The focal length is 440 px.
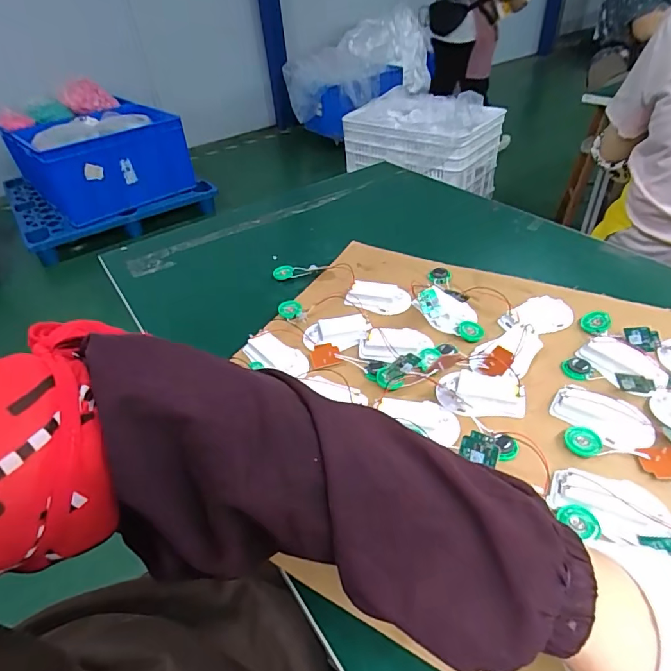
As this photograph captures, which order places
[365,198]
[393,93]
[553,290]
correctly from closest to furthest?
[553,290], [365,198], [393,93]

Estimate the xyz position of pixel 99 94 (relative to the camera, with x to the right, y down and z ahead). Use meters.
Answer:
(-1.181, -1.204, 2.215)

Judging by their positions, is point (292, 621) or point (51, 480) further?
point (292, 621)

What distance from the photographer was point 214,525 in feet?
0.610

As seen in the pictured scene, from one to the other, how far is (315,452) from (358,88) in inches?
105.68

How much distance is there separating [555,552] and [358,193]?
0.737 metres

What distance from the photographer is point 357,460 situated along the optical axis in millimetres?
194

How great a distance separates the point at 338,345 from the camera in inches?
19.40

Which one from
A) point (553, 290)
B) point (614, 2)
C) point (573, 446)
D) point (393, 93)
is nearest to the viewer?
point (573, 446)

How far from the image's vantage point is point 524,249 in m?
0.699

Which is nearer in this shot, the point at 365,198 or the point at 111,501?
the point at 111,501

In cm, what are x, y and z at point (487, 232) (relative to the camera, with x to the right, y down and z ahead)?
(24.7, -16.8, 72.3)

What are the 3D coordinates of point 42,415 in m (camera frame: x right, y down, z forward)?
(-0.113, 0.031, 0.171)

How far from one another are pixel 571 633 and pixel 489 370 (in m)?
0.272

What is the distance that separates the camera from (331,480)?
0.622 ft

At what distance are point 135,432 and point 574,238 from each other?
664 millimetres

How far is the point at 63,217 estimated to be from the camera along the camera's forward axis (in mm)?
2054

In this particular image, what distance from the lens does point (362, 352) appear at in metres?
0.477

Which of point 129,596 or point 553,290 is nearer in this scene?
point 129,596

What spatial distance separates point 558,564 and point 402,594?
0.215 feet

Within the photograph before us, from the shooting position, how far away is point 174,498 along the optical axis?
18.1 cm

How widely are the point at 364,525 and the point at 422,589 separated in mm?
34

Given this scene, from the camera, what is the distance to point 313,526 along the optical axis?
0.188 meters
